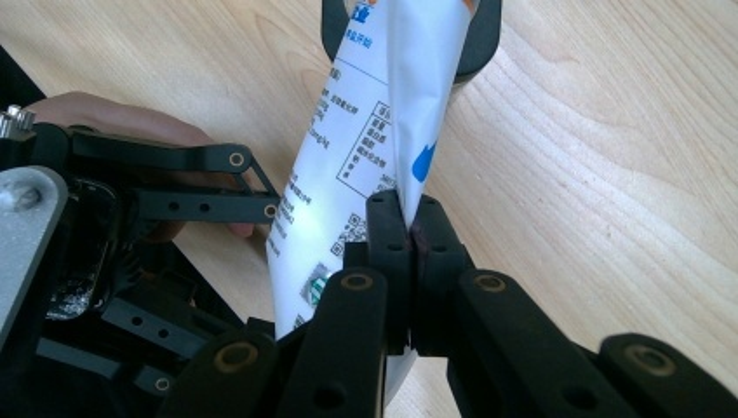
The real-world distance between the point at [105, 58] and the point at [223, 82] is approximately 8.1 cm.
Between the point at [164, 131] and the point at [683, 194], the one that lies farther from the camera is the point at [683, 194].
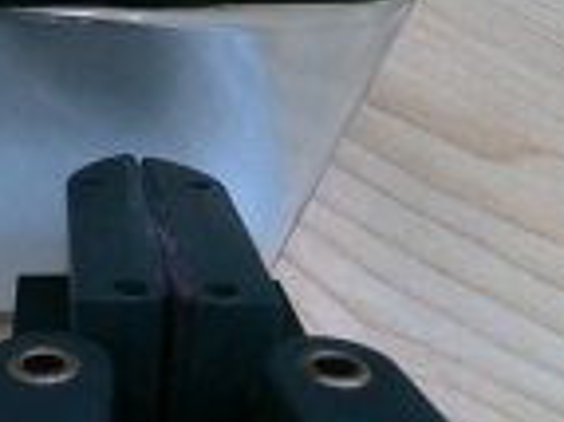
The real-world distance between the point at [392, 333] and the point at [459, 246] is approximately 2.7 cm.
Between the point at [392, 333] and the point at [13, 100], the one that lies farther from the camera is the point at [392, 333].
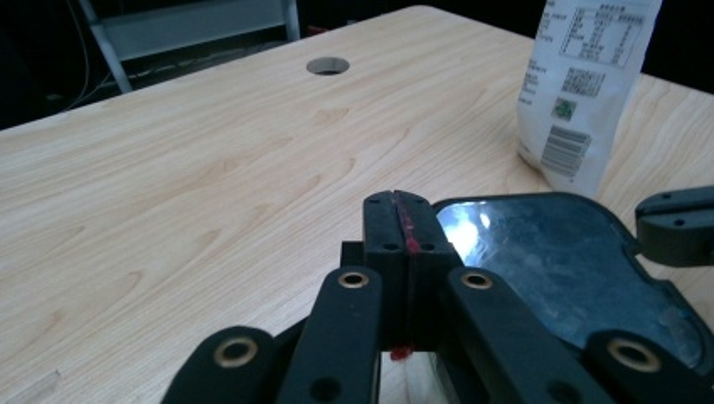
The real-world distance between the point at [495, 248] and the point at [138, 154] is approximately 30.1 cm.
Between the point at [452, 125] and the point at [9, 295], the one that lies farther from the camera is the point at [452, 125].
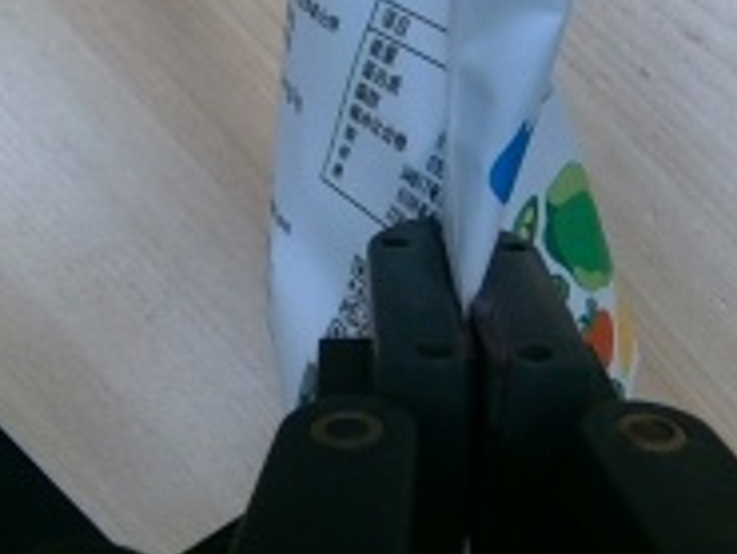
The real-world distance between the point at [448, 241] and the point at [356, 464] is approximately 3.8 cm.
Between the point at [655, 524] and the point at [9, 316], the one that lies farther from the camera is the point at [9, 316].
